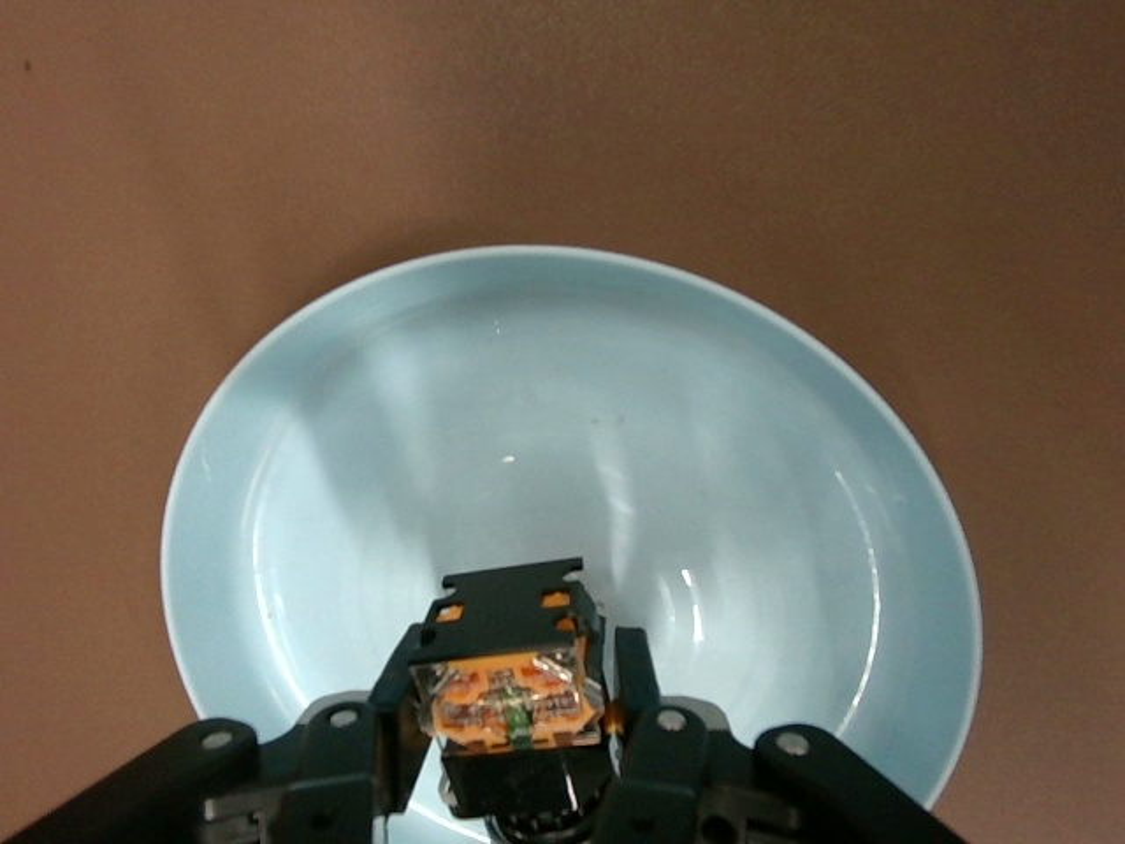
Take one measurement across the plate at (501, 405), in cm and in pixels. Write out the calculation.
Actual span ~ 16.7 cm
Edge pixels: (178, 469), (965, 548)
Apparent span = sqrt((965 - 178)**2 + (548 - 469)**2) = 791 px
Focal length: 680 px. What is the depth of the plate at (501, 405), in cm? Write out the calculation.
Depth = focal length * actual span / apparent span = 680 * 16.7 / 791 = 14.4 cm
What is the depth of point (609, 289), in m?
0.135
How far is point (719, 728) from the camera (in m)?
0.122
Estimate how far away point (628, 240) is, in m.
0.143
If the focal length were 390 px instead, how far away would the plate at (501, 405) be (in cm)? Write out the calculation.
Depth = focal length * actual span / apparent span = 390 * 16.7 / 791 = 8.2 cm
